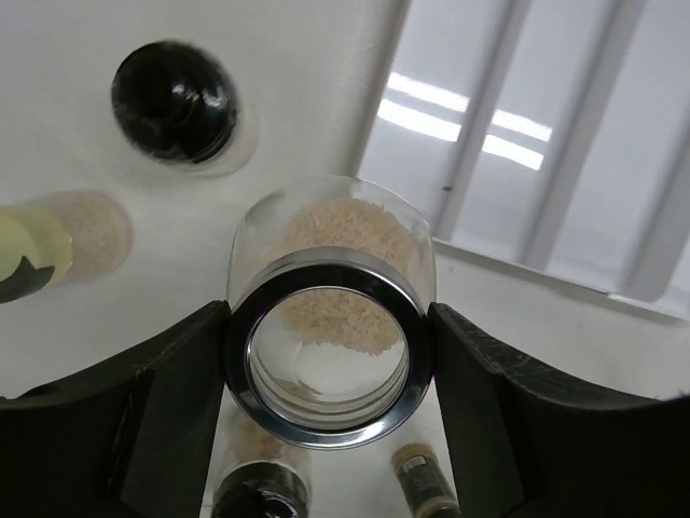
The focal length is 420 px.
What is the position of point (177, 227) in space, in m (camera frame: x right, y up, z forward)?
(-0.126, 0.028, 0.312)

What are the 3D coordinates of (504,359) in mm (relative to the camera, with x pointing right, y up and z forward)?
(34, -21, 93)

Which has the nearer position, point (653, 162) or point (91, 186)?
point (91, 186)

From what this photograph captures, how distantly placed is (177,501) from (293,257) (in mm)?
73

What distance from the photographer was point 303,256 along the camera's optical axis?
0.136m

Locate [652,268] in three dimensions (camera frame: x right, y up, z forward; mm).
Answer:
(256, -2, 350)

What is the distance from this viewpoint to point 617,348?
379mm

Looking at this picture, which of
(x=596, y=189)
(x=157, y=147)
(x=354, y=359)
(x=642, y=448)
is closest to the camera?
(x=642, y=448)

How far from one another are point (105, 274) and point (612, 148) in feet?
1.344

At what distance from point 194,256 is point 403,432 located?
23.0 centimetres

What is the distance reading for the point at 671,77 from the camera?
334 mm

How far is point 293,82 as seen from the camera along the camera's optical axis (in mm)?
303

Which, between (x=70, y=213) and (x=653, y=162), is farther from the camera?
(x=653, y=162)

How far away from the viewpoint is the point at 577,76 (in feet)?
1.065

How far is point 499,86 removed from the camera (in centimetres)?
31.9

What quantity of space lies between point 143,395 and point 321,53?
28.4 centimetres

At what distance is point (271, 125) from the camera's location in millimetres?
307

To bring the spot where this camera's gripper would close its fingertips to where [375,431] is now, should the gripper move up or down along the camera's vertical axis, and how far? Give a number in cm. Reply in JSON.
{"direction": "down", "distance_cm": 3.9}

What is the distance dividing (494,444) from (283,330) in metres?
0.080

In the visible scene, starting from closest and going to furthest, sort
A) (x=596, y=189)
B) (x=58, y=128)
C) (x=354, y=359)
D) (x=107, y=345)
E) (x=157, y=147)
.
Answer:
(x=354, y=359)
(x=157, y=147)
(x=58, y=128)
(x=107, y=345)
(x=596, y=189)

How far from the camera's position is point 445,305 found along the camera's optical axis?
139 millimetres

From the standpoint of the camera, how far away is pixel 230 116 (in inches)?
8.09

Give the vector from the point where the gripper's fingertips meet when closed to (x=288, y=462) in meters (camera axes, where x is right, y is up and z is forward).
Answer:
(-0.032, -0.110, 0.121)

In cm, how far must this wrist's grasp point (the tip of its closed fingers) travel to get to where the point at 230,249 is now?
19.2

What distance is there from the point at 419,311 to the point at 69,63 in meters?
0.299

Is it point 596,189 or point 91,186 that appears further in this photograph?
point 596,189

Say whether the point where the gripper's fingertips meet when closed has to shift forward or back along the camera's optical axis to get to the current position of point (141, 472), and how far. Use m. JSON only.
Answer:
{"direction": "back", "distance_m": 0.068}
